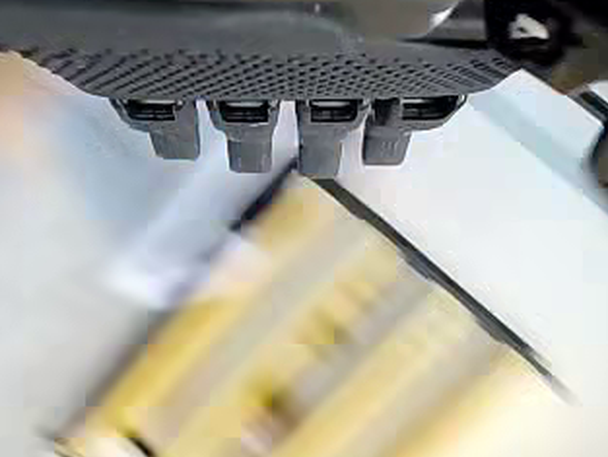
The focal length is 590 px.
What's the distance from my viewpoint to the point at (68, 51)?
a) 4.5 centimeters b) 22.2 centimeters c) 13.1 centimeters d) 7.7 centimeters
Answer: d
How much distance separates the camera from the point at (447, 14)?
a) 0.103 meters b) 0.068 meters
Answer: b
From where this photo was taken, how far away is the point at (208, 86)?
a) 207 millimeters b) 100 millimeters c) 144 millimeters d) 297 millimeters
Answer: b
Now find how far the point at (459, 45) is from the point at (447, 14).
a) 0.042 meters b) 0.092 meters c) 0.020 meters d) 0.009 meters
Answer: d
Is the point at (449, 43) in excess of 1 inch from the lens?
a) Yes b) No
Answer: a
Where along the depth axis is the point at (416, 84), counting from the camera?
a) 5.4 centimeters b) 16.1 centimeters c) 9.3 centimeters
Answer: c
